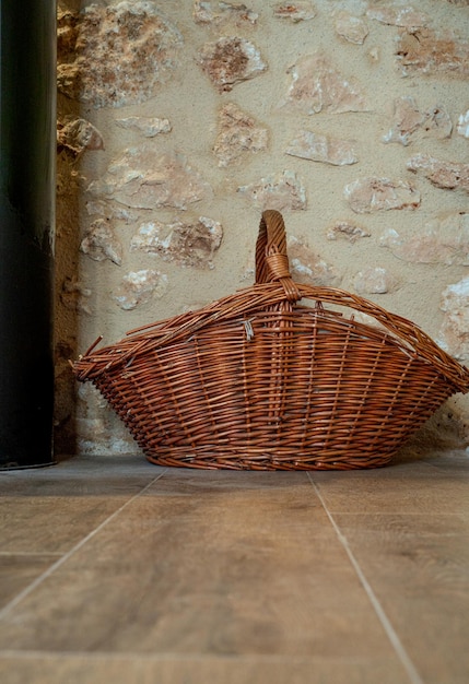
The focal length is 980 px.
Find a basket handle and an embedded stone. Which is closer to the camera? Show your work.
Basket handle: pixel (274, 255), depth ≈ 140.7 cm
Embedded stone: pixel (151, 180), depth ≈ 167.1 cm
Comparison: 140.7 < 167.1
Closer to the camera: basket handle
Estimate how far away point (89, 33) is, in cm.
169.5
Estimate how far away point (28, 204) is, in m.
1.46
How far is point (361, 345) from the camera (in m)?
1.38
